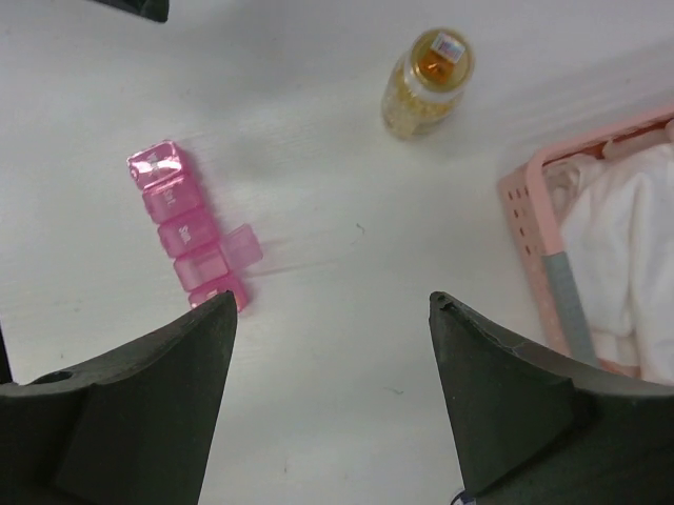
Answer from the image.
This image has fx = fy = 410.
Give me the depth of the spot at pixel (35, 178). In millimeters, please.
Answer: 331 mm
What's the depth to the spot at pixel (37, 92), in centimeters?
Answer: 32.9 cm
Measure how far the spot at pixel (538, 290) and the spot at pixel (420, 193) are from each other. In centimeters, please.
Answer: 12.0 cm
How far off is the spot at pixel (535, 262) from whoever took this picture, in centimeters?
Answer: 30.5 cm
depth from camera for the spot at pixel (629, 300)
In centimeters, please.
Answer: 27.6 cm
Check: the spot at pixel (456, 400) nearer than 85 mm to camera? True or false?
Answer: False
